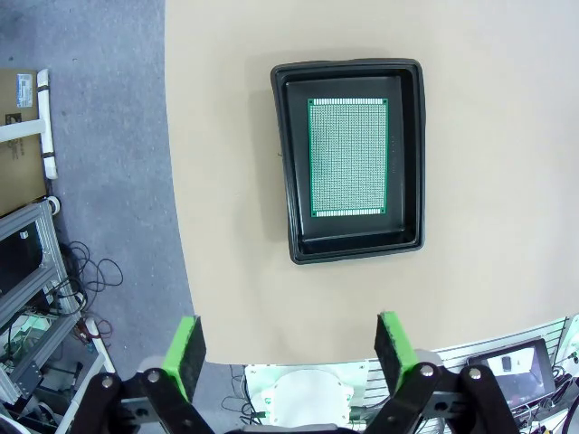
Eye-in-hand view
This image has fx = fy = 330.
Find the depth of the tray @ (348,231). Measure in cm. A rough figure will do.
34cm from the camera.
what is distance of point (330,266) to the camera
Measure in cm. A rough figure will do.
Roughly 36cm.
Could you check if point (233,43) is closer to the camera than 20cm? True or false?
false
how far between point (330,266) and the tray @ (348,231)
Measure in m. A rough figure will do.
The distance is about 0.05m.
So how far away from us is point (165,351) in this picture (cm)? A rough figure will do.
Estimated at 149cm.
